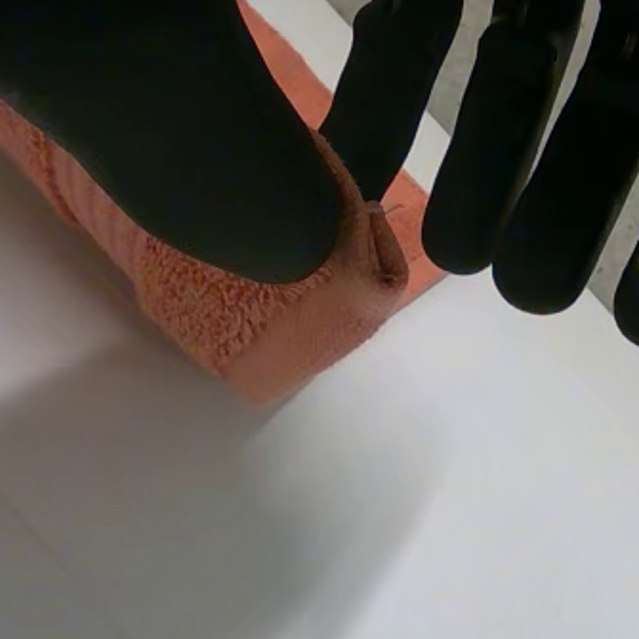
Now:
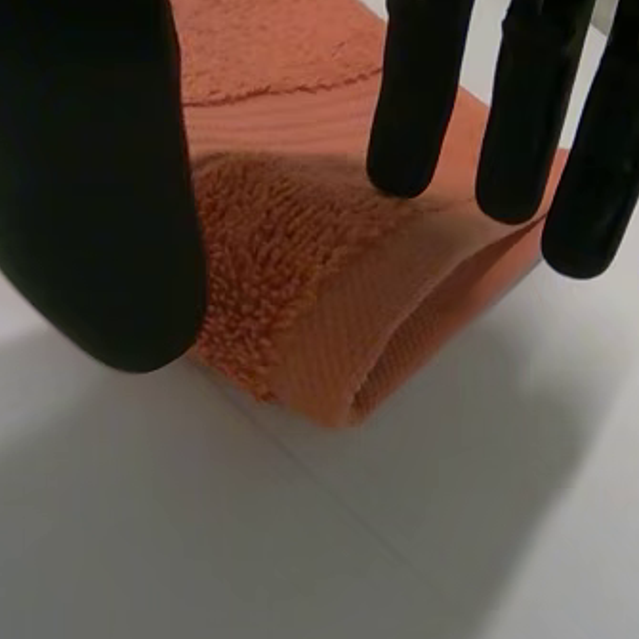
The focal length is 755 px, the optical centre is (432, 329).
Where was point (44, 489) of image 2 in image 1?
out of view
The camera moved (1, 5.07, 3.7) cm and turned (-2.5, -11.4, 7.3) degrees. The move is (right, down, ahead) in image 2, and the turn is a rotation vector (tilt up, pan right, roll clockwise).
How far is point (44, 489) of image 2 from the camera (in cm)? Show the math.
In image 1: out of view, so can't triangulate
Estimated depth ≈ 10.9 cm
